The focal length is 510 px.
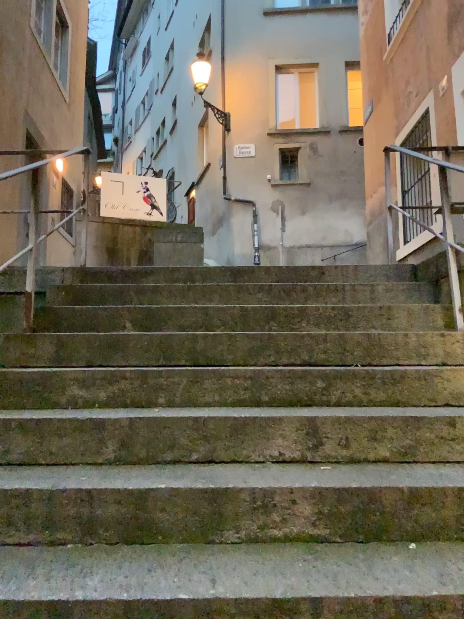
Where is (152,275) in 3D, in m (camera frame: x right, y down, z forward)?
(-0.55, -0.19, 3.58)

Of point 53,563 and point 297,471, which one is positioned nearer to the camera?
point 53,563

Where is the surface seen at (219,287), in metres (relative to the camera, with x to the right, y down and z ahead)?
(-0.07, -0.10, 3.35)

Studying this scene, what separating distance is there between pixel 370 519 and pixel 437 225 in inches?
99.6

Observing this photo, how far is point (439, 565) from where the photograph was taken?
132cm

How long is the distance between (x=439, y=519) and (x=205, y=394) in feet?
3.20

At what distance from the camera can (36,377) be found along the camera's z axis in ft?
7.26

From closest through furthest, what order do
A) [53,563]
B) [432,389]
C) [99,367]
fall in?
[53,563]
[432,389]
[99,367]

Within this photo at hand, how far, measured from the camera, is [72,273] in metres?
3.63

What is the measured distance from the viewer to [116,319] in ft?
9.36

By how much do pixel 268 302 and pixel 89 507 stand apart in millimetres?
1819

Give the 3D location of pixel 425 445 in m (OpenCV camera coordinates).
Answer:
(0.68, 0.50, 1.80)

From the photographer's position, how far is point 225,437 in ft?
6.00

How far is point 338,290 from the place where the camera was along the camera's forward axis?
3.19 metres

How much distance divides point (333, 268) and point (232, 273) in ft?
2.37

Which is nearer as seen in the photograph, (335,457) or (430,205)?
(335,457)

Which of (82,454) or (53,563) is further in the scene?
(82,454)

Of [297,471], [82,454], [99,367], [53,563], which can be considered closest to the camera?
[53,563]

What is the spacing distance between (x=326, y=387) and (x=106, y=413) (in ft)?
2.93

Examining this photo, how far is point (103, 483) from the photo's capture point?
1523 millimetres

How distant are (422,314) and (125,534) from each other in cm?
210

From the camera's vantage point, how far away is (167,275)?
3.59 metres

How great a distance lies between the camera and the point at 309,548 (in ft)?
4.60
